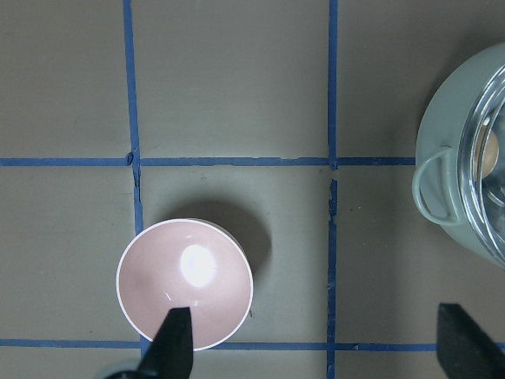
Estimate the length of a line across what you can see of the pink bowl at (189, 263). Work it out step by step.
Physical span: about 14.8 cm
Edges: (118, 267), (251, 296)
Span in the image = sqrt((251 - 118)^2 + (296 - 267)^2) = 136 px
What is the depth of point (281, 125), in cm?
48.3
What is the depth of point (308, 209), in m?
0.494
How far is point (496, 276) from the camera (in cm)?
49.9
